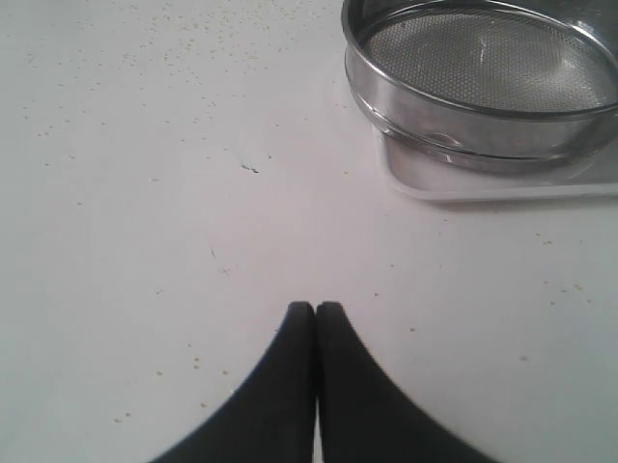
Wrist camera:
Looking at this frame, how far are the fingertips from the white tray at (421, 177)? Around 20.6 centimeters
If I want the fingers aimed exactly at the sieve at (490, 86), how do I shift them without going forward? Right 12.7 centimeters; up 3.5 centimeters
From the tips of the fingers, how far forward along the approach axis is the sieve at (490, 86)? Around 24.7 centimeters
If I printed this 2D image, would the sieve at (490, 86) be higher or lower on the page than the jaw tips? Higher
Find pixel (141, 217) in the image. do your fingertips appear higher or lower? Lower
